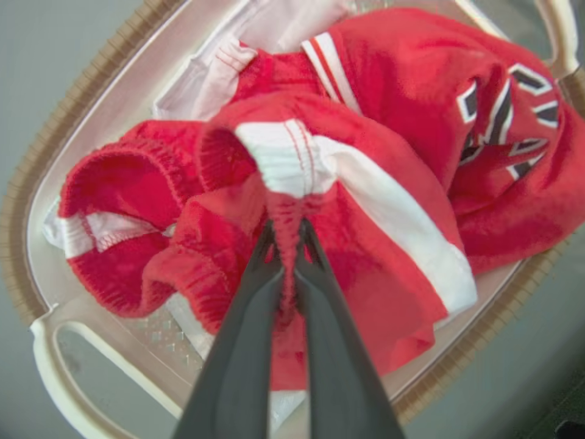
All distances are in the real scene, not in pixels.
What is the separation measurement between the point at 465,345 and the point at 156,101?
22.2 centimetres

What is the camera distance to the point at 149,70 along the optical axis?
16.4 centimetres

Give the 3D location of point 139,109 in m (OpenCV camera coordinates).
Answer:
(-0.093, -0.068, 0.174)

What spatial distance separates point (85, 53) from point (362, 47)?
0.285 meters

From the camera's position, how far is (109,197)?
0.521 feet

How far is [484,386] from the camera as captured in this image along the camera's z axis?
0.321 metres

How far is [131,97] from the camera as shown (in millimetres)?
166

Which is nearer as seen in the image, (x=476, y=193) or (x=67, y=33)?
(x=476, y=193)

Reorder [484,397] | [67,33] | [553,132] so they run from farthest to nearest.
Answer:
[484,397]
[67,33]
[553,132]

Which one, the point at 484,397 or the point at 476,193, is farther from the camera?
the point at 484,397

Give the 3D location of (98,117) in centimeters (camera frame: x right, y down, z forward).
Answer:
(-10.9, -5.7, 15.8)

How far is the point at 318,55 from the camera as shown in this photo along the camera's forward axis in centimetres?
16.2

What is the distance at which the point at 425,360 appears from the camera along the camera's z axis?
6.14 inches

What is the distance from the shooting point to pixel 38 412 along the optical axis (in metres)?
0.308

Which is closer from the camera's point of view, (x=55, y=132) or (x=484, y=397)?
(x=55, y=132)

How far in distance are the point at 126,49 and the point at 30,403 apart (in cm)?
39.3

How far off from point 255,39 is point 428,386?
234 millimetres

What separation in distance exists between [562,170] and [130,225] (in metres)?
0.219

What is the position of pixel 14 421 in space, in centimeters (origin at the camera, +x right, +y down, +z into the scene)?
(-31.4, 23.1, 30.8)

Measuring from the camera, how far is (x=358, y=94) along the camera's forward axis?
154mm

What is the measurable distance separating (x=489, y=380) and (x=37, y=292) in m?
0.410

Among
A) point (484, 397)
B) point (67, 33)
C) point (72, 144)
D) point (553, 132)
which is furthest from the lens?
point (484, 397)

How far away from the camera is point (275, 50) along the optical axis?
0.682 feet
